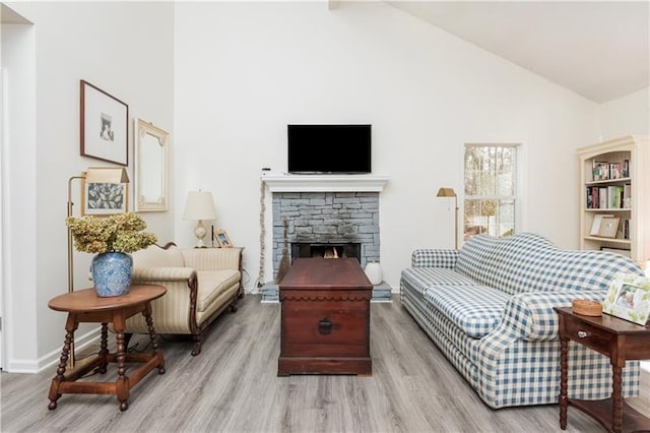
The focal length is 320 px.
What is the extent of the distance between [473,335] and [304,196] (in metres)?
2.96

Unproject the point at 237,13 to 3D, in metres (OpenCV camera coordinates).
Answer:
(-1.23, -2.85, 4.52)

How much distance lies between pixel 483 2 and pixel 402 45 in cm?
109

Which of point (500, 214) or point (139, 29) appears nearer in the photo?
point (139, 29)

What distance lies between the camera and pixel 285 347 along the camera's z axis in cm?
227

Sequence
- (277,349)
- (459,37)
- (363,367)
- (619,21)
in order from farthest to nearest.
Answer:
(459,37), (619,21), (277,349), (363,367)

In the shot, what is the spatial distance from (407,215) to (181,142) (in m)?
3.38

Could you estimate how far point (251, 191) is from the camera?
457cm

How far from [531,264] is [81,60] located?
409 centimetres

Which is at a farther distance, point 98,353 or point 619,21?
point 619,21

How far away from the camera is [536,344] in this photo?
1826mm

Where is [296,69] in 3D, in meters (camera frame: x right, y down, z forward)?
(-0.41, -2.06, 4.52)

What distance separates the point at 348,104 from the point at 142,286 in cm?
345

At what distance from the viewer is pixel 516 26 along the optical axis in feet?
12.6

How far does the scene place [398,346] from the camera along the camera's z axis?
2760 millimetres

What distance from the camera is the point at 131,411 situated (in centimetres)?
187

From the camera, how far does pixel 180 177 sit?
458 centimetres

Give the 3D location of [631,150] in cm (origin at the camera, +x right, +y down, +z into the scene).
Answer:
(351, -75, 369)

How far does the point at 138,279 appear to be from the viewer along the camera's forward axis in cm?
246

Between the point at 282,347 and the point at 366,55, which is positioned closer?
the point at 282,347

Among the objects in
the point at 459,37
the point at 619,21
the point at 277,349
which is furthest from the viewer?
the point at 459,37

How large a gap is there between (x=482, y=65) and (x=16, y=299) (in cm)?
566

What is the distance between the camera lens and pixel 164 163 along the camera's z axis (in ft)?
14.1
